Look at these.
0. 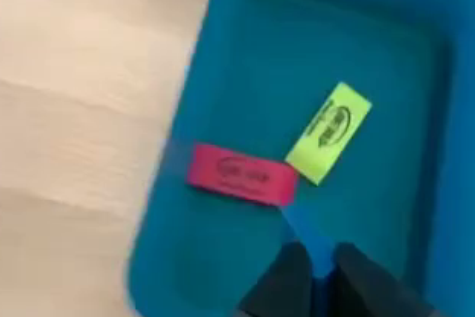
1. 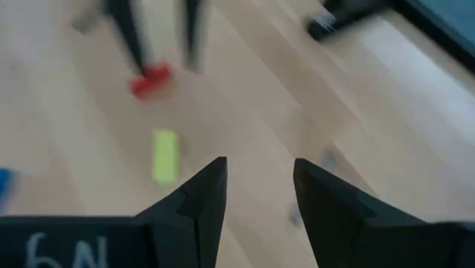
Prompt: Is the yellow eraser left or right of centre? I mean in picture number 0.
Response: right

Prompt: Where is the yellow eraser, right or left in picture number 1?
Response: left

